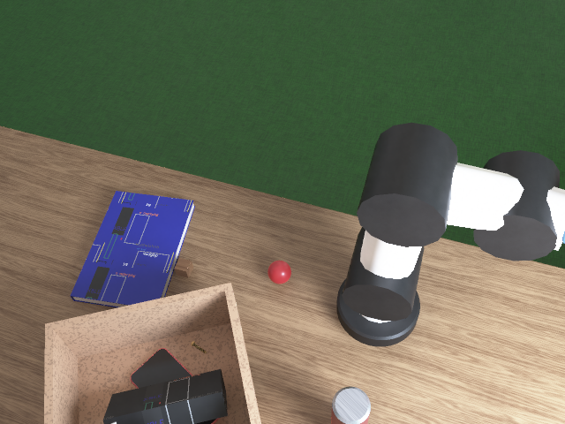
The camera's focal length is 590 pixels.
Prompt: From this vantage point, how far off is the spot at (410, 157) (cm)? Round it.
Response: roughly 72cm

Prompt: Can you tell how far the book near (134, 250) is from the camera (cm)? Round it.
Response: roughly 112cm

Prompt: Distance of the box near (171, 402) from the lens (cm)? Round it.
Response: roughly 88cm

Prompt: So how far is the box near (171, 402) from the spot at (143, 151) (cm)? Round it.
Response: roughly 152cm

Prompt: What's the camera's distance to the ball near (279, 272) (cm)? Round it.
Response: roughly 106cm

Prompt: Depth estimate for the block near (184, 268), please. I need it in cm. Round it.
Response: roughly 109cm

Prompt: depth from camera for the spot at (242, 117)
I need it in cm. Round it.
Response: roughly 234cm

